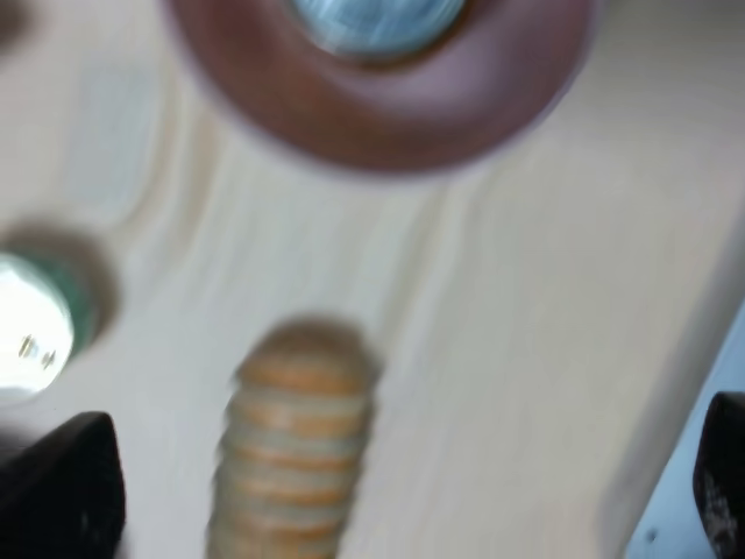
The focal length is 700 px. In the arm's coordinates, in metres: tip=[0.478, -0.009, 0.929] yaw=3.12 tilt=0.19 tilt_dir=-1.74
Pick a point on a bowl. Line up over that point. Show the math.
Bowl: at (384, 117)
Where the gripper would land: (372, 254)
Offset right in the picture ≈ 0.006 m
Offset up in the picture ≈ 0.061 m
Picture right, in the arm's axes = (cos(yaw), sin(yaw)) = (cos(3.12), sin(3.12)) = (-1.000, 0.022)
Picture up, in the arm's axes = (-sin(yaw), cos(yaw)) = (-0.022, -1.000)
Move = offset right · picture right + offset up · picture up = 0.006 · (-1.000, 0.022) + 0.061 · (-0.022, -1.000) = (-0.007, -0.061) m
Goal = tip + move = (0.478, -0.009) + (-0.007, -0.061) = (0.471, -0.070) m
Length of the move = √((-0.007)² + (-0.061)²) = 0.061 m
Lined up before moving (within 0.02 m)? 0.061 ≥ 0.02, so no
